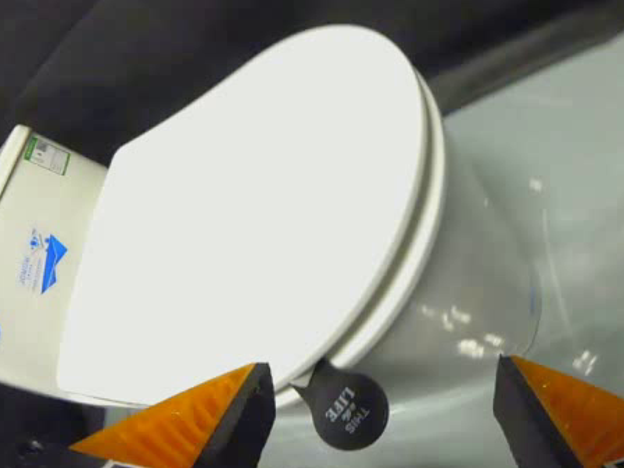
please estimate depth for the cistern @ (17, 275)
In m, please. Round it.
About 0.45 m.

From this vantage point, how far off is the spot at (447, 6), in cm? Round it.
About 59 cm.

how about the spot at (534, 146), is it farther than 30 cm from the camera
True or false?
True.

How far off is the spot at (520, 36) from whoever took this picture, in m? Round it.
About 0.63 m.

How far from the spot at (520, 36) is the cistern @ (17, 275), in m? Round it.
About 0.83 m.

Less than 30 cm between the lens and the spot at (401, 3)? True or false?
False.

